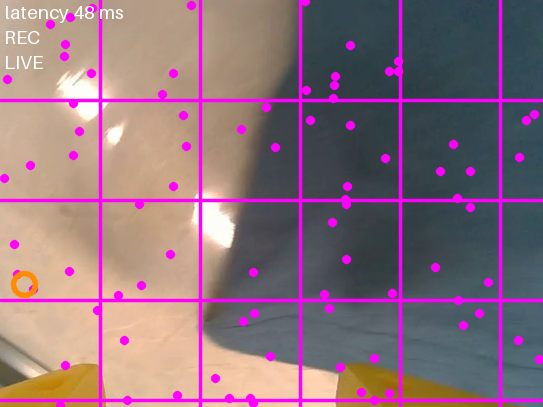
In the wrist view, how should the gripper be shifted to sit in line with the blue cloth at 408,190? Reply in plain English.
4.4 centimeters to the right and 4.0 centimeters up, roughly.
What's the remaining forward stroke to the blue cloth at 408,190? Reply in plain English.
Roughly 2.1 centimeters ahead of the tips.
